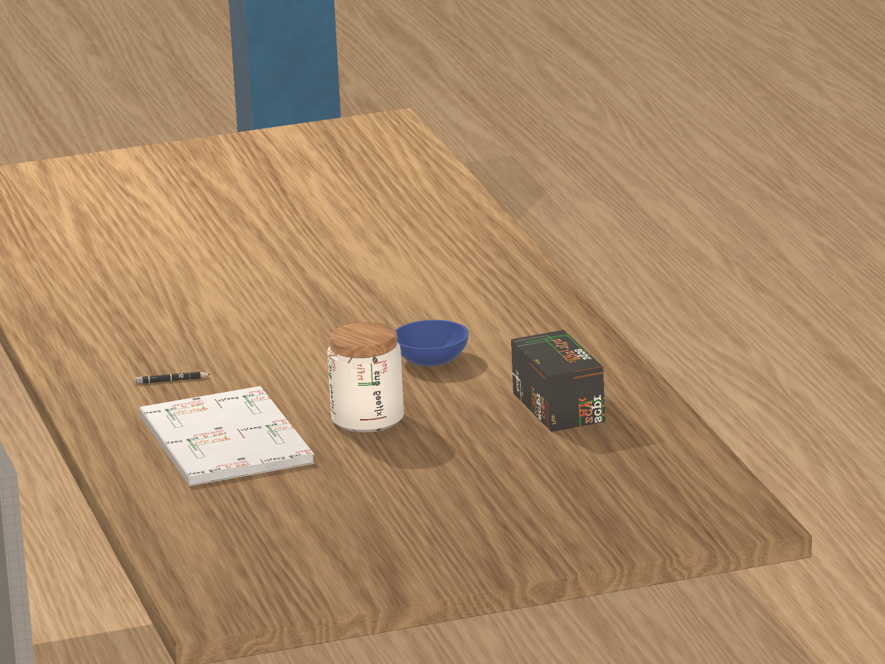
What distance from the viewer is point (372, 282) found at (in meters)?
5.29

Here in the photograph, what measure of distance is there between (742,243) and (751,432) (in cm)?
87.6

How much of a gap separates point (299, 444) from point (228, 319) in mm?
449

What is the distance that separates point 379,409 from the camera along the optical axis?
189.64 inches

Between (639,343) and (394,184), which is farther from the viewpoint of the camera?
(639,343)

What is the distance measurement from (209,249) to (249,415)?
1.986 ft

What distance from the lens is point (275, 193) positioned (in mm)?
5616

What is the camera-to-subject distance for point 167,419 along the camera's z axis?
486.5 cm

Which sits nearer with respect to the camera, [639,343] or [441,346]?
[441,346]

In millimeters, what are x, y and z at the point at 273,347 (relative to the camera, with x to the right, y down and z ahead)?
(-214, 19, 5095)

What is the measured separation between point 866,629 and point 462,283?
109.2 centimetres

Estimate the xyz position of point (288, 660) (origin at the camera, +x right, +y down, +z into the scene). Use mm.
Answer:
(-230, 492, 6007)

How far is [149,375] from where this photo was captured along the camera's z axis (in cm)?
502.5

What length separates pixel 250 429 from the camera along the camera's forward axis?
4.83 m

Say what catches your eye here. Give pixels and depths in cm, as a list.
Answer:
- bowl (431, 341): 505.9 cm
- book (226, 435): 481.1 cm

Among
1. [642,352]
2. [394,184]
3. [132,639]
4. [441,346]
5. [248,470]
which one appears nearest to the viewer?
[248,470]

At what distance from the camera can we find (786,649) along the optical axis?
19.580 ft

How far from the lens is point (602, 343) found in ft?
16.59
